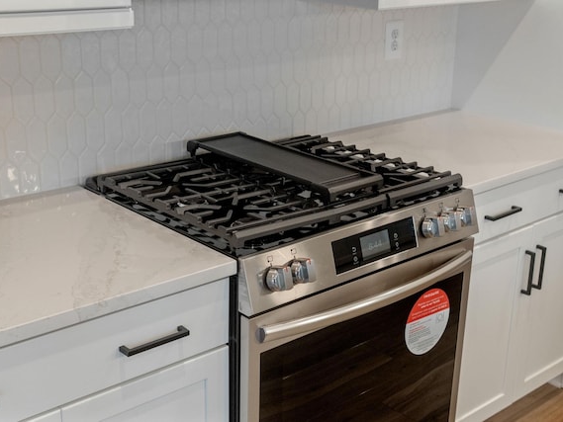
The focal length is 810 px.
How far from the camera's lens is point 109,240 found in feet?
5.61

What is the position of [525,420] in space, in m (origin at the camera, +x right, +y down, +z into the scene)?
(0.83, 0.71, 2.75)

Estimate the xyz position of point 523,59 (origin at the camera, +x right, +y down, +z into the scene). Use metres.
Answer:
(0.83, -0.52, 2.78)

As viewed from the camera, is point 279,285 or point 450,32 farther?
point 450,32

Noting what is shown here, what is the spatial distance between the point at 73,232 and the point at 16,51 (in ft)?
1.49

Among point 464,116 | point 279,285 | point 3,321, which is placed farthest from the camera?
point 464,116

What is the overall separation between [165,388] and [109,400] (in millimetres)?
127

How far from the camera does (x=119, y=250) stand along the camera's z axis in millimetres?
1665

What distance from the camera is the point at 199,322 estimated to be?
1.63 metres

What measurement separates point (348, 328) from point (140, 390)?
0.50 meters

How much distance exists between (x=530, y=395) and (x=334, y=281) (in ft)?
4.88

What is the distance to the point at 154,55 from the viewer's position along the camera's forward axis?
211 cm

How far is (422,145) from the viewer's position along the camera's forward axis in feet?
8.28

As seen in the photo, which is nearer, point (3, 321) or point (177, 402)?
point (3, 321)

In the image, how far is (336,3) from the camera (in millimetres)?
2324

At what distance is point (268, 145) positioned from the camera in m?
2.21

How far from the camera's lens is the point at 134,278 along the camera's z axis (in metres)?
1.54

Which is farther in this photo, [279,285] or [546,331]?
[546,331]

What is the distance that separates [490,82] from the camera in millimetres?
2898

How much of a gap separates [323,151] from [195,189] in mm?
494

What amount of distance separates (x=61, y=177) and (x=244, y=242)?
62 centimetres

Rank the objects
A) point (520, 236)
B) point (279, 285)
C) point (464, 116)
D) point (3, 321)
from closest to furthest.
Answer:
point (3, 321) < point (279, 285) < point (520, 236) < point (464, 116)

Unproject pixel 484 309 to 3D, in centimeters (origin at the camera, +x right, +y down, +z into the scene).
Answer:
(60, 29, 239)
